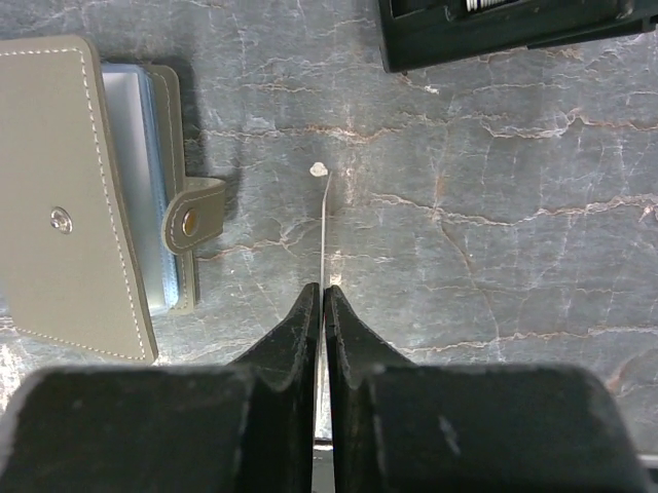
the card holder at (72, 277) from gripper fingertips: 8.4 cm.
